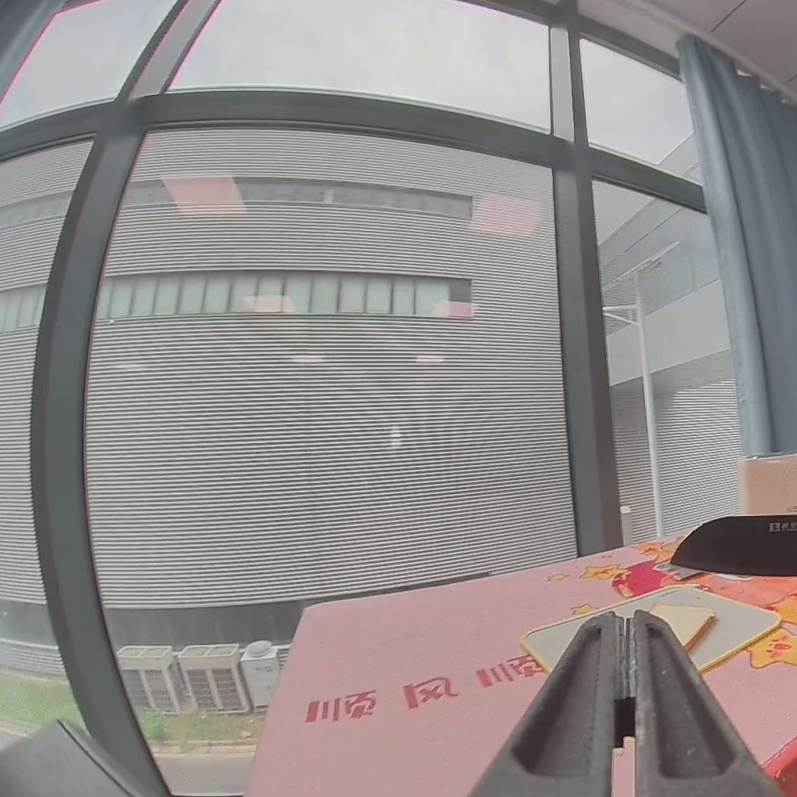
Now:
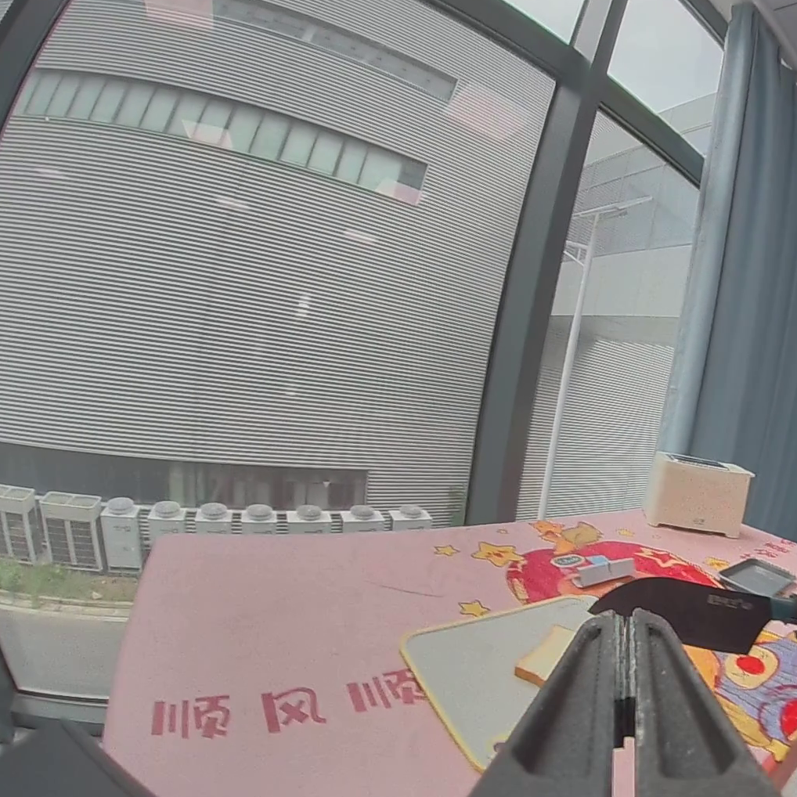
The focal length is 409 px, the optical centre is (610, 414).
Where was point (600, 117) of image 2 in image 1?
[601, 186]
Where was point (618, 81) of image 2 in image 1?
[606, 150]
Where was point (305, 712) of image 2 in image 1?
[440, 692]
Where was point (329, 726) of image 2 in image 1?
[461, 699]
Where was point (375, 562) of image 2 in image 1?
[496, 594]
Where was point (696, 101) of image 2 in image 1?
[687, 140]
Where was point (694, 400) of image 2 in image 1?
[765, 406]
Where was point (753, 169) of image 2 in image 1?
[747, 180]
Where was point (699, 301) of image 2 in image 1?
[740, 314]
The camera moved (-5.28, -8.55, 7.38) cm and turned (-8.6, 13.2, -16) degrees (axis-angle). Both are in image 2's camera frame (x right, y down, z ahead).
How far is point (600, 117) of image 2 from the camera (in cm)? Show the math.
In image 1: (601, 186)
Lens distortion: too large to triangulate
Estimated depth: about 120.4 cm
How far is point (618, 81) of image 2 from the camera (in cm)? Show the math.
In image 1: (606, 150)
Lens distortion: too large to triangulate
Estimated depth: about 115.5 cm
